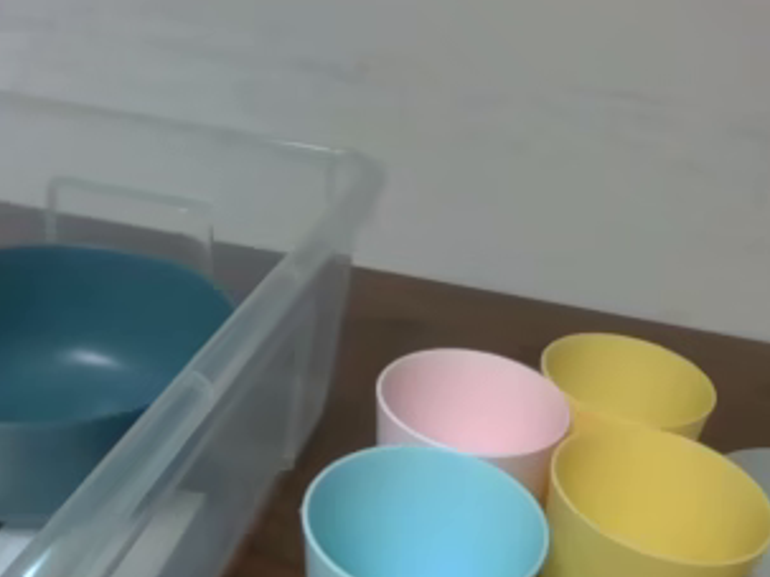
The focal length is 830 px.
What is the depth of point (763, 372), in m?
0.556
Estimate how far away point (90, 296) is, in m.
0.420
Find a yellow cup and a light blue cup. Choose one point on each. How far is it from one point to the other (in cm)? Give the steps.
Yellow cup: pixel (656, 507), depth ≈ 32.2 cm
Light blue cup: pixel (425, 522), depth ≈ 29.6 cm
Gap across the image ≈ 9.1 cm
Depth gap = 32.2 − 29.6 = 2.6 cm
Total distance = √(gap across the image² + depth gap²) = √(9.1² + 2.6²) = 9.5 cm
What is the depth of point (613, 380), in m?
0.389
